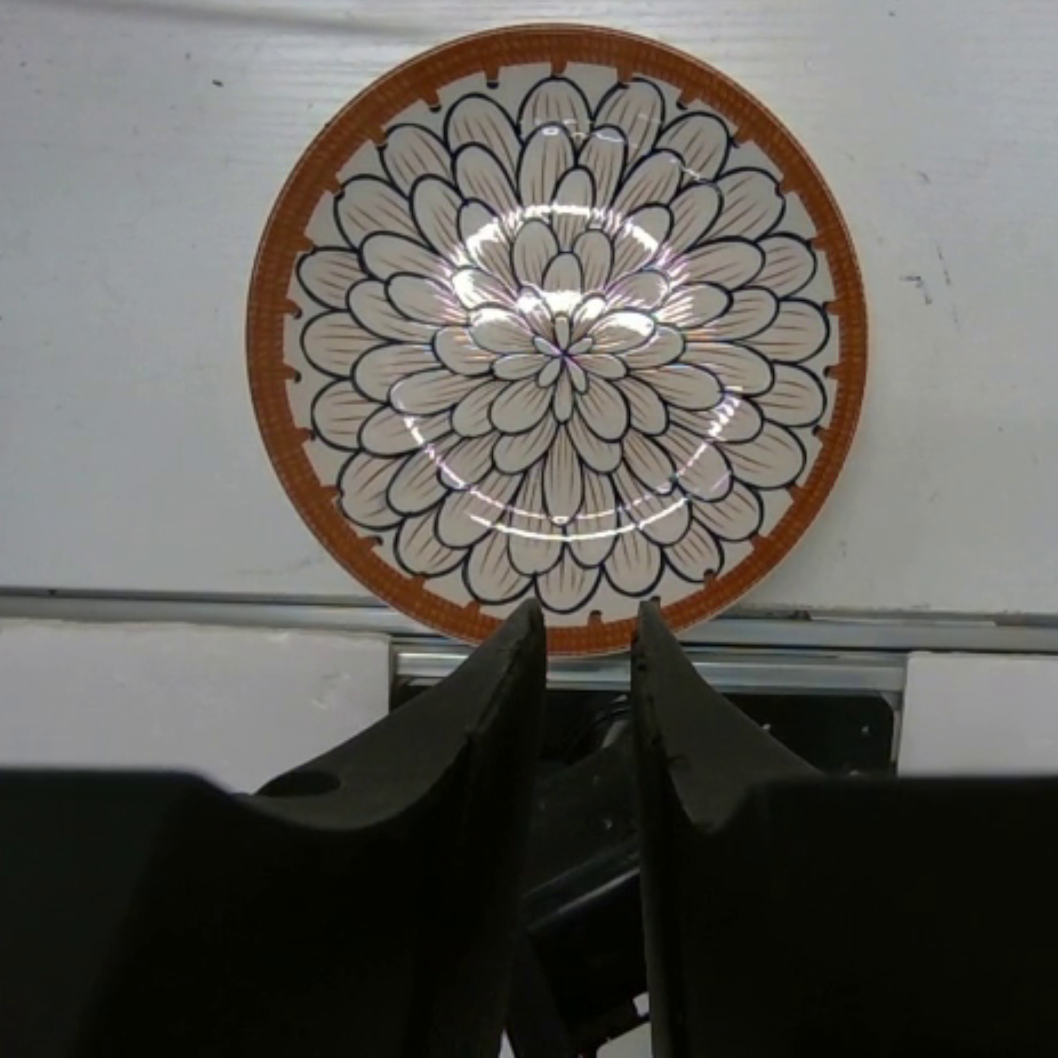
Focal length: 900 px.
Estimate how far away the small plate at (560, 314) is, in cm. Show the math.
Actual size ≈ 20.3 cm
Edge pixels: (251, 290), (863, 384)
Size in pixels = sqrt((863 - 251)^2 + (384 - 290)^2) = 619 px
Distance = focal length * actual size / size in pixels = 900 * 20.3 / 619 = 29.5 cm
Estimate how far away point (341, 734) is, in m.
0.357
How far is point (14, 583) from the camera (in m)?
0.353
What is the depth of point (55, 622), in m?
0.352
